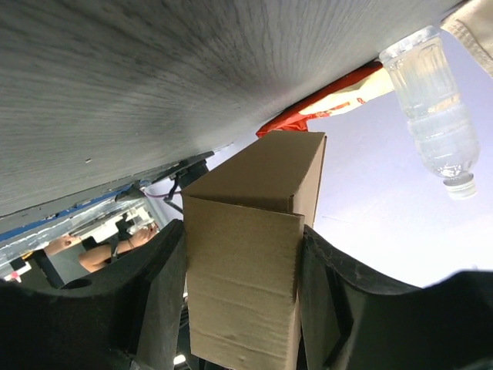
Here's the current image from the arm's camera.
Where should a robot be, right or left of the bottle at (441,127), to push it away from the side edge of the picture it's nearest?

Right.

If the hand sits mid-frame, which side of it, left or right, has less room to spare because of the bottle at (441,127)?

Right.

